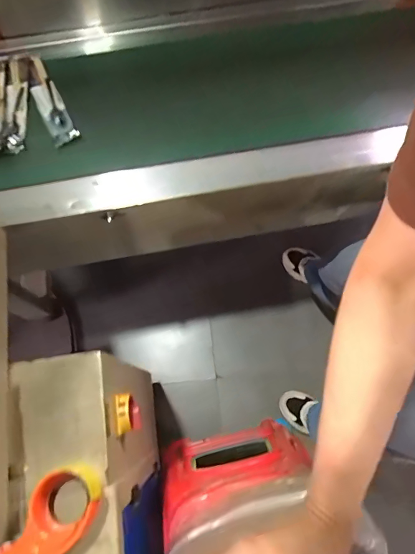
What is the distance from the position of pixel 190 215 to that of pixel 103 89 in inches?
16.70

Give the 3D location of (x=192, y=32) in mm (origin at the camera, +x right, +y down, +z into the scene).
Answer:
(-35, -554, 884)

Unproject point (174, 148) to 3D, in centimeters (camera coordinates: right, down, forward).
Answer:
(-10.5, -41.0, 124.9)

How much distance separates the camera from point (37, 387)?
2.039 feet

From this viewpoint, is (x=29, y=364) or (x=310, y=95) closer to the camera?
(x=29, y=364)

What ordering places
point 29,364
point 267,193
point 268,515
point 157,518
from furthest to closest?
point 157,518 > point 267,193 > point 29,364 > point 268,515

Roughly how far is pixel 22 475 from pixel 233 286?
94.0cm

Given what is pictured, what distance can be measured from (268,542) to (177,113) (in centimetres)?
108.6

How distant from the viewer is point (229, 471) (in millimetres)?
731

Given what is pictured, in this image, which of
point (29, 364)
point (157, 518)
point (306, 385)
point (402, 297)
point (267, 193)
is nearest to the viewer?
point (402, 297)

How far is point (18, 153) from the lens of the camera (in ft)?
2.460

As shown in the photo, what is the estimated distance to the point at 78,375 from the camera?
62.1 cm

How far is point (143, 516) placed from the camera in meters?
1.018

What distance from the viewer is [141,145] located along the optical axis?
119.4cm

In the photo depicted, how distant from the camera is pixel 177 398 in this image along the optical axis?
46.91 inches

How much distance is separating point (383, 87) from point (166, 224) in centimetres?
86.1

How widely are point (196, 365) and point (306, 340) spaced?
37.1 centimetres

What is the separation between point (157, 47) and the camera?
33.80 inches

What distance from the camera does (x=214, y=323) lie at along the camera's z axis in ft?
4.179

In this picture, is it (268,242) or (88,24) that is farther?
(268,242)

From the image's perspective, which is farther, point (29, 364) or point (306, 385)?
point (306, 385)

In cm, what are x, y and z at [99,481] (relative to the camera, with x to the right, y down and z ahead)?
(-16.1, 30.4, 58.2)

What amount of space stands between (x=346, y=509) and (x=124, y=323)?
1.124m
